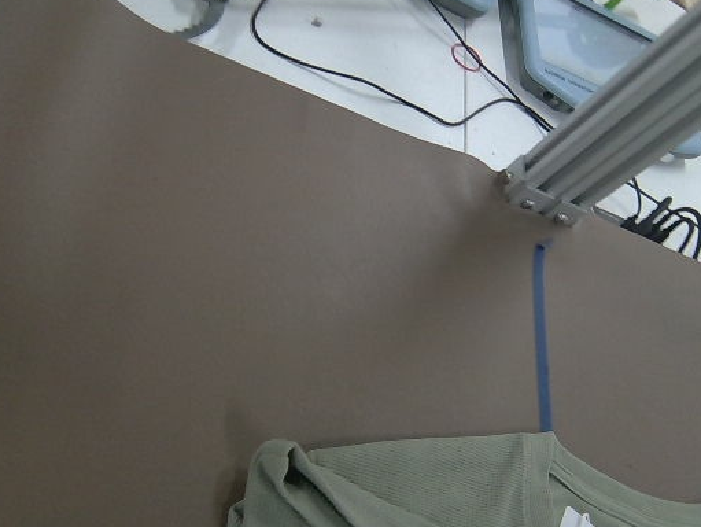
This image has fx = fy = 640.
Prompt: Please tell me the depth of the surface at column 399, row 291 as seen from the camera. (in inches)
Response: 16.0 in

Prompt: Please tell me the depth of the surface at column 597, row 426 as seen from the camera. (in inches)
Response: 16.9 in

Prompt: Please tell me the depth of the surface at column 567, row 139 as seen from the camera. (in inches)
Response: 17.3 in

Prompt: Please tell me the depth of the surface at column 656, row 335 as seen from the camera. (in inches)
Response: 19.8 in

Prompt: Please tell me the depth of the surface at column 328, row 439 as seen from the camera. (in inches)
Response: 13.3 in

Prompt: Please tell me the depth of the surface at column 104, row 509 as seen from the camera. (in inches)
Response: 10.9 in

